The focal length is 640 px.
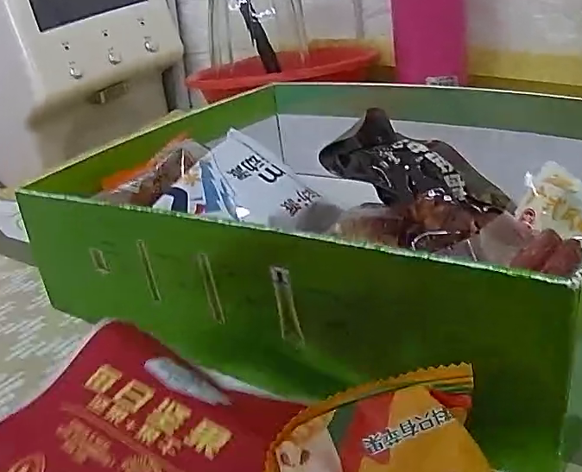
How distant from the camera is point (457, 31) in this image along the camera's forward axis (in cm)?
52.6

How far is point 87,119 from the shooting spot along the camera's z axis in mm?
803

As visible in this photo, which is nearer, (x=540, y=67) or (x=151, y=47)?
(x=540, y=67)

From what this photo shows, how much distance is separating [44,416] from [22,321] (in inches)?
6.52

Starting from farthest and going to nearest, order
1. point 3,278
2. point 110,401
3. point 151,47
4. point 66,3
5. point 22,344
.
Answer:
point 151,47 → point 66,3 → point 3,278 → point 22,344 → point 110,401

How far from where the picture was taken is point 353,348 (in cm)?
19.7

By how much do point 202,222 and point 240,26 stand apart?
43.7 cm

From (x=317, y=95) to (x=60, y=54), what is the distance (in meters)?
0.43

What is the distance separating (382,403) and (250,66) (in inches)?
20.66

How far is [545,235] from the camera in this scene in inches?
9.31

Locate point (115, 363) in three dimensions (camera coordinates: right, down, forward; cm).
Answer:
(-6.0, 4.1, 20.8)

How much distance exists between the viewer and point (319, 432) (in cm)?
14.1

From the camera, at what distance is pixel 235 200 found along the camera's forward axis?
0.952 feet

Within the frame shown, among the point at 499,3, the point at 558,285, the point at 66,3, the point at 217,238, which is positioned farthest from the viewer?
the point at 66,3

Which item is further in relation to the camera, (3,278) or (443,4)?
(443,4)

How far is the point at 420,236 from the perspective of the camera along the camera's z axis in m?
0.24

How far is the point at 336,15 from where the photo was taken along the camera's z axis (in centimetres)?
68.6

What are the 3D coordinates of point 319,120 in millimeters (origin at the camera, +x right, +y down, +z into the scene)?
(18, -80, 438)

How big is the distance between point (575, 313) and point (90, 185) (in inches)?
10.98

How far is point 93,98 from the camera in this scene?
79.0 centimetres

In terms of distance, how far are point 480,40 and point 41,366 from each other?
1.595ft

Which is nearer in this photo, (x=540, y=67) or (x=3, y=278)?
(x=3, y=278)

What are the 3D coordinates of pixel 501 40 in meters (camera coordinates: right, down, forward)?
(0.189, -0.191, 0.569)
